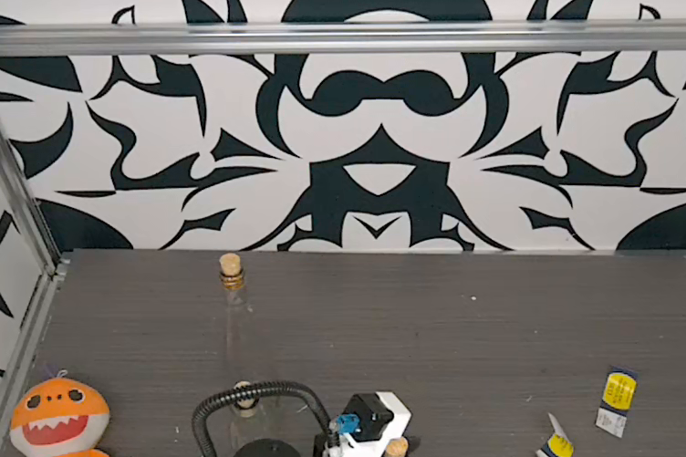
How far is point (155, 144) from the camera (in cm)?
109.7
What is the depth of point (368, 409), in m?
0.546
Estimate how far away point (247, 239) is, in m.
1.243
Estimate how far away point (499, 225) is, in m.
1.232
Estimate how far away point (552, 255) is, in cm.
125.9
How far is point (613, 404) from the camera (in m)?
1.044
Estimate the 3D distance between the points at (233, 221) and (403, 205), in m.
0.298
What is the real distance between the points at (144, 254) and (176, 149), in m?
0.237
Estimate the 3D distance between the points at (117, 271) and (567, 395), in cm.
78.9
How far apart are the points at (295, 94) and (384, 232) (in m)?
0.306
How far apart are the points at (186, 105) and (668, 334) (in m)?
0.845
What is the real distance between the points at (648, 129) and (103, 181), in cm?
88.0
